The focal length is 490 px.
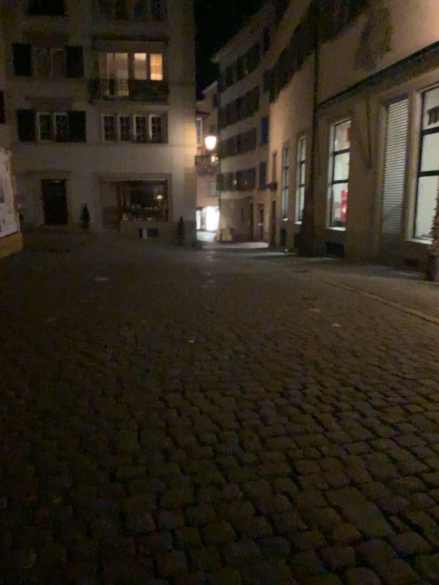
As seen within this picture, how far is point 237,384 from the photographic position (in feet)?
12.0

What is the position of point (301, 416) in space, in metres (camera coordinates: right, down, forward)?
(0.53, 0.83, 3.13)

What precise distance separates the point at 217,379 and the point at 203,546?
186 centimetres

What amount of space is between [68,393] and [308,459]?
1.73 meters

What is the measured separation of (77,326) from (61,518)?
3038mm

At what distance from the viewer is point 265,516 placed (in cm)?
210

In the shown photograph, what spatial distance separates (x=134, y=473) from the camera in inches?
95.5

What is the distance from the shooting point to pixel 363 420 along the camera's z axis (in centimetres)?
308

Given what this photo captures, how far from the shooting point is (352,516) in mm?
2123

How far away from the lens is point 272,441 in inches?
110

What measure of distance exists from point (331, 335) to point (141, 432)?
2.59 metres

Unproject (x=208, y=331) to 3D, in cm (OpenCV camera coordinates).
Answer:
(-11, 46, 500)

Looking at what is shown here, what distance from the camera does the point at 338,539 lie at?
198 cm

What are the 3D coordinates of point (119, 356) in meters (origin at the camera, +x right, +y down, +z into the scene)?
(-0.85, 0.60, 4.18)

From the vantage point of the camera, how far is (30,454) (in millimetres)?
2598

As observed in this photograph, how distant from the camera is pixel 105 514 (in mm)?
2090

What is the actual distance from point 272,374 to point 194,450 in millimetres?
1338

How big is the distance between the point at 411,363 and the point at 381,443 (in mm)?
1646
